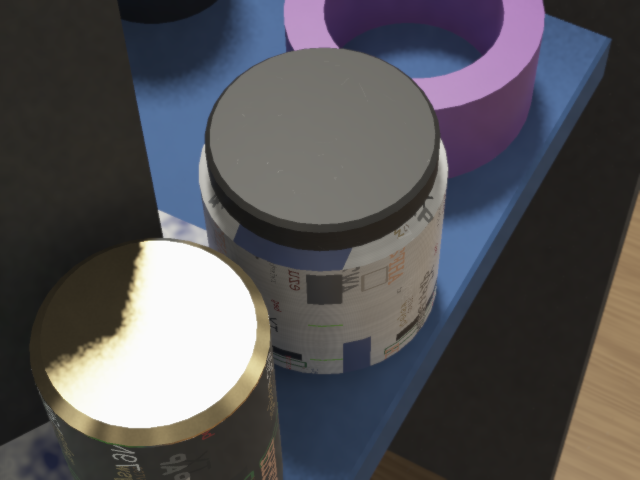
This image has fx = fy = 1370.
Estimate how far from the lens the can located at (x=159, y=366) is. I need it in m.
Answer:
0.411 meters
Estimate how far from the lens pixel (x=618, y=444) is. I need it in m.
Answer:
1.408 meters
In this image, is the jar located at (x=328, y=202) over 0.3 meters away from the camera?
Answer:
Yes
Find the distance between pixel (x=484, y=23) and the camera. I need it in m.
Answer:
0.610 meters
Which one's further back, pixel (x=29, y=223) or pixel (x=408, y=305)?
Answer:
Pixel (x=408, y=305)
Which lies at a shorter distance from the camera: pixel (x=597, y=49) or pixel (x=416, y=165)?
Answer:
Pixel (x=416, y=165)
